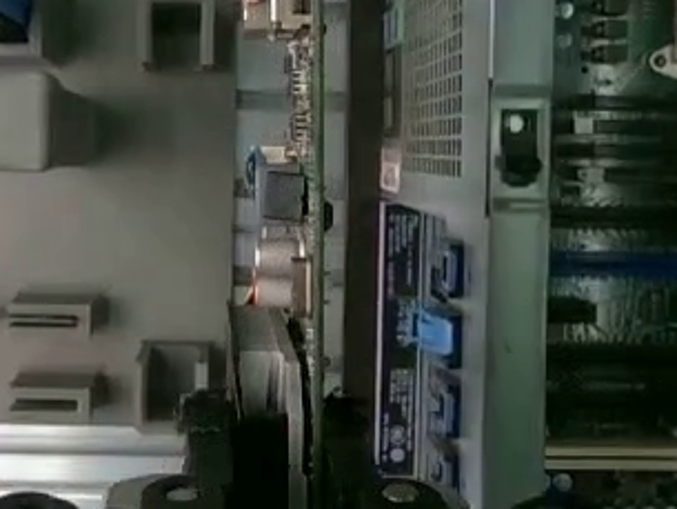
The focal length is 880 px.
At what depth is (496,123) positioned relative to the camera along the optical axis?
0.233 m

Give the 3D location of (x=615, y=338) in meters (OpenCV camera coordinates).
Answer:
(0.119, 0.036, 0.404)

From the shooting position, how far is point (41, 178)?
37.8 cm

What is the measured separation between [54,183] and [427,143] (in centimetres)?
17.4

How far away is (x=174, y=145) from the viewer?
0.384 m

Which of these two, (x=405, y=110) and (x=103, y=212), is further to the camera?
(x=103, y=212)

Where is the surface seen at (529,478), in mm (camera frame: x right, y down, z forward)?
(49, 58, 244)

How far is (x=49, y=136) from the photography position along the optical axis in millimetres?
244

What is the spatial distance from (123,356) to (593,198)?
0.218 meters

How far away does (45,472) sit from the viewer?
1.315 feet

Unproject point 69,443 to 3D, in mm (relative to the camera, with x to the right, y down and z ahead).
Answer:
(-124, 87, 401)

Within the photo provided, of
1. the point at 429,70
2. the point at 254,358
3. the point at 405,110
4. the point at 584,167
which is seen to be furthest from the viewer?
the point at 584,167

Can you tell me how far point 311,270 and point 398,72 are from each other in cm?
21.5

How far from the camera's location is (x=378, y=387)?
39.7 centimetres

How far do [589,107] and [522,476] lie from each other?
0.197m

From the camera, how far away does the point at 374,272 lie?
0.390 m

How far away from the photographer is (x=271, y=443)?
139 mm

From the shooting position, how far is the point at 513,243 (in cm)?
23.7

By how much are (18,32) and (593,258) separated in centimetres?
26.2

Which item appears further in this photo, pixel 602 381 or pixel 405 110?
pixel 602 381

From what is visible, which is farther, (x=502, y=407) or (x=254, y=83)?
(x=254, y=83)

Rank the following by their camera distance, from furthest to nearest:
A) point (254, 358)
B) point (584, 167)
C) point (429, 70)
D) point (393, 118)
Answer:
point (584, 167)
point (393, 118)
point (429, 70)
point (254, 358)

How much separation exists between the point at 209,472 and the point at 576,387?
0.310 meters
